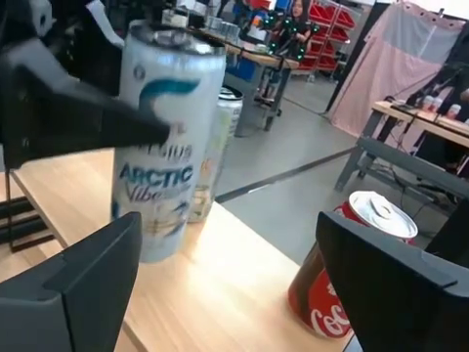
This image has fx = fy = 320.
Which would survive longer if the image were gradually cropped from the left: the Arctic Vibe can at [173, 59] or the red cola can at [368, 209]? the red cola can
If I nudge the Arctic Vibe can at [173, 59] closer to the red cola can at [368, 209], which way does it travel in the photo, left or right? right
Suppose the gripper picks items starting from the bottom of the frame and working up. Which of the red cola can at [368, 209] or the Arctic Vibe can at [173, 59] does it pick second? the Arctic Vibe can
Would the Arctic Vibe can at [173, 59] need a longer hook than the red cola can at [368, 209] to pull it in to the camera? no
